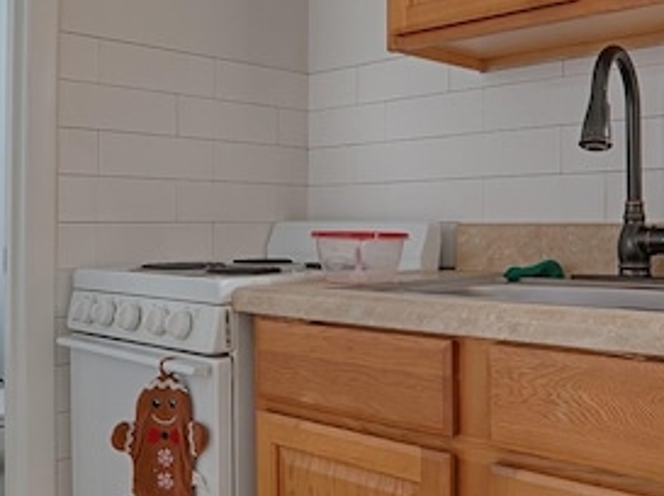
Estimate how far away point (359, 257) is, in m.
1.728
